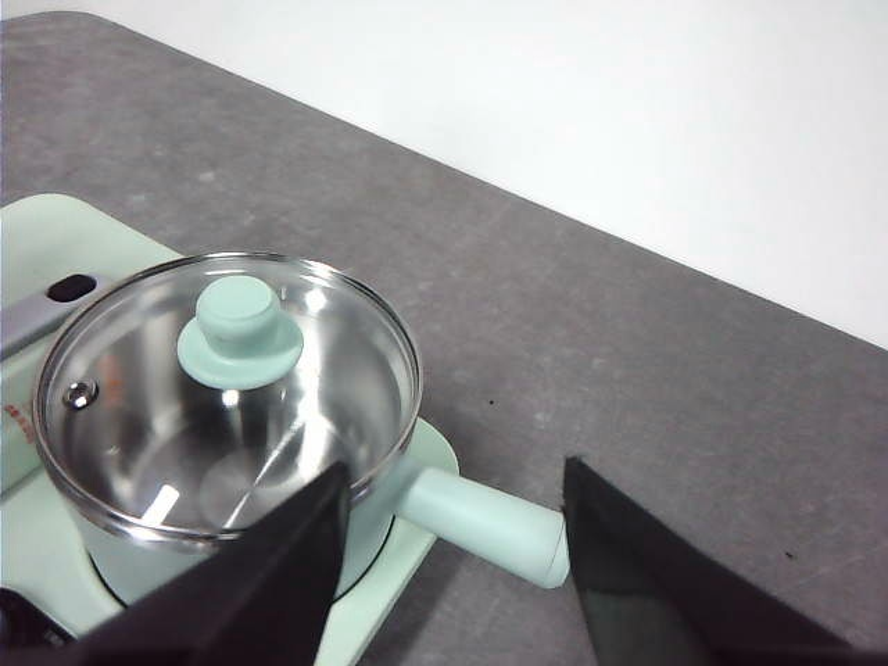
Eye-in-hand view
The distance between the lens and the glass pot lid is 29 cm.
